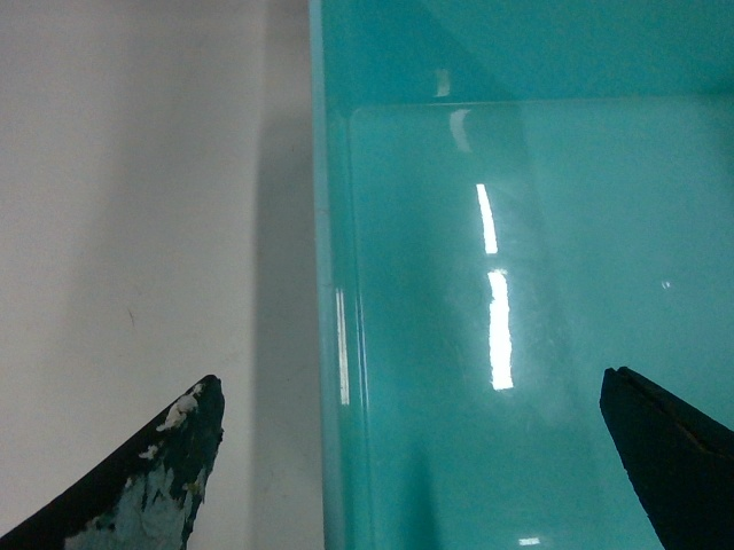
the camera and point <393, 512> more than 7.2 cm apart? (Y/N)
Y
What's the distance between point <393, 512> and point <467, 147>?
roughly 17.4 cm
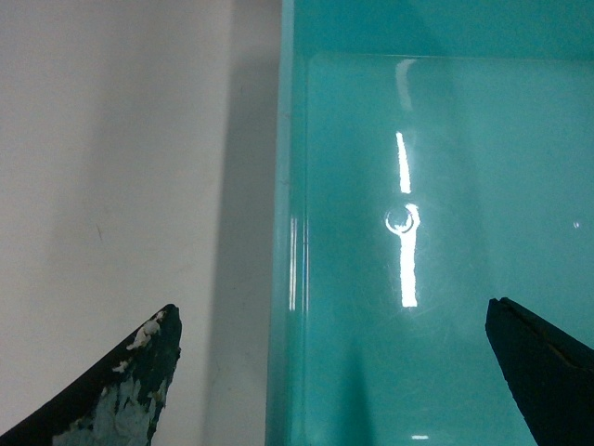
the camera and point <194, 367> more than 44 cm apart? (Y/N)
N
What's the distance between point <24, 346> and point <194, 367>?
roughly 8.1 cm
